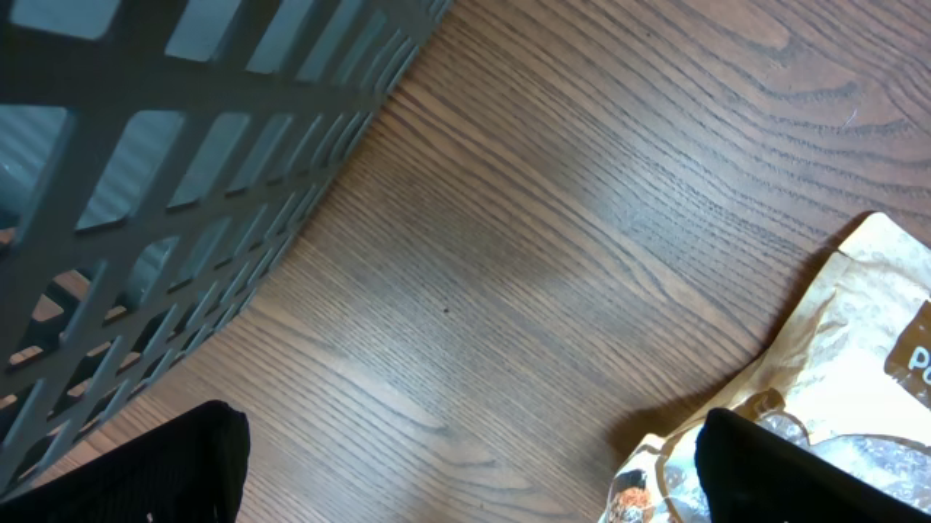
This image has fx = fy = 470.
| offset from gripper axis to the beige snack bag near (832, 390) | 18 cm to the right, then 9 cm down |
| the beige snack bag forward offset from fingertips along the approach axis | 11 cm |
